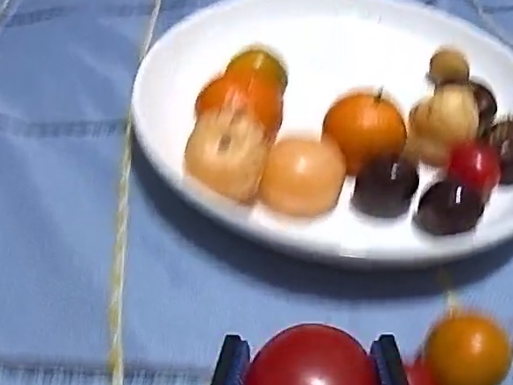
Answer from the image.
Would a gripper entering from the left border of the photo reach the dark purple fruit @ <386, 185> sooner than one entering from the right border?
No.
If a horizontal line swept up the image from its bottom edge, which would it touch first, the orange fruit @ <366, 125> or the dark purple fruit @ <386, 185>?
The dark purple fruit.
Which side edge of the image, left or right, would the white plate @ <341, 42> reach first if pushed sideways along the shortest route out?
Right.
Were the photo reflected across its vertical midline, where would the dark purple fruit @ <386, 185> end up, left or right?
Left.
